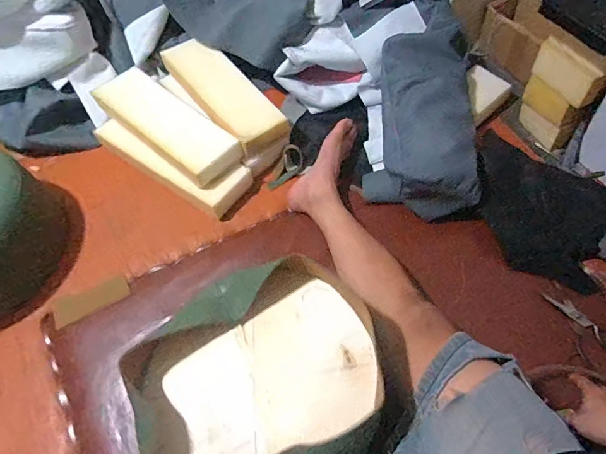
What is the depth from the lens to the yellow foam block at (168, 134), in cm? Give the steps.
Edge pixels: (112, 79), (229, 170)
True size across the line of sight ≈ 34.1 cm
Size in pixels = sqrt((229 - 112)^2 + (170 - 79)^2) = 148 px
Focal length ≈ 410 px
Distance from the camera = focal length * true size / size in pixels = 410 * 34.1 / 148 = 94.5 cm
